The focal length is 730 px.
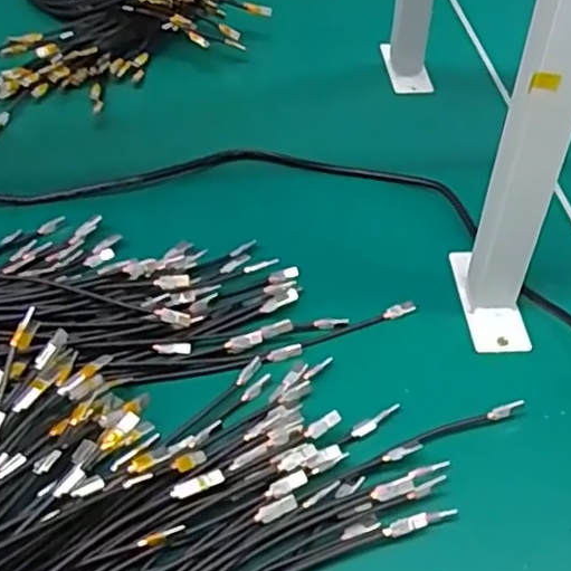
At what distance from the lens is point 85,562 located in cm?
37.1

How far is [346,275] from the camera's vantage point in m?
0.545

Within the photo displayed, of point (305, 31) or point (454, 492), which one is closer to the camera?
point (454, 492)

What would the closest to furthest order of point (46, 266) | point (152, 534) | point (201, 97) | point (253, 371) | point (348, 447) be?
point (152, 534)
point (348, 447)
point (253, 371)
point (46, 266)
point (201, 97)

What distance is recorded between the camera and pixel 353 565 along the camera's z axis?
387 millimetres

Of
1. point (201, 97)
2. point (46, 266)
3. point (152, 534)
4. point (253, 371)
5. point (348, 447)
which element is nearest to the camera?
point (152, 534)

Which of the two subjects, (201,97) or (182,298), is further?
(201,97)

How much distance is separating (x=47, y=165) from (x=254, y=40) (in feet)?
0.860

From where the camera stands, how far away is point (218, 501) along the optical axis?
1.307 ft

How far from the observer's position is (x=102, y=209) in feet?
1.963

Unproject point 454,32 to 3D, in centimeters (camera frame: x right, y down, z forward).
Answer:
(16.8, -25.1, 72.2)

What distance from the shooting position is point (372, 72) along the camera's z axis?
2.519 ft

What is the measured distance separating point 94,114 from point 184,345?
0.302 meters

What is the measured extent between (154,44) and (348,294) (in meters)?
0.414

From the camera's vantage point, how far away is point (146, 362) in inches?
19.22

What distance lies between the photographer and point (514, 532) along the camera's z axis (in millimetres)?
398

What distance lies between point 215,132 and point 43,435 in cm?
40.1

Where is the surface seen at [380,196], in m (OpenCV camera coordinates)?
(0.079, -0.074, 0.599)

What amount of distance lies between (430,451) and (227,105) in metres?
0.448

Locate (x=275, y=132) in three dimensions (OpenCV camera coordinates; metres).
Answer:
(-0.010, -0.155, 0.742)

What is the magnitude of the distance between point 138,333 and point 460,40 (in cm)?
45.2

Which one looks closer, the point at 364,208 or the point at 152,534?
the point at 152,534

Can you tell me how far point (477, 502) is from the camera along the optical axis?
0.407 metres
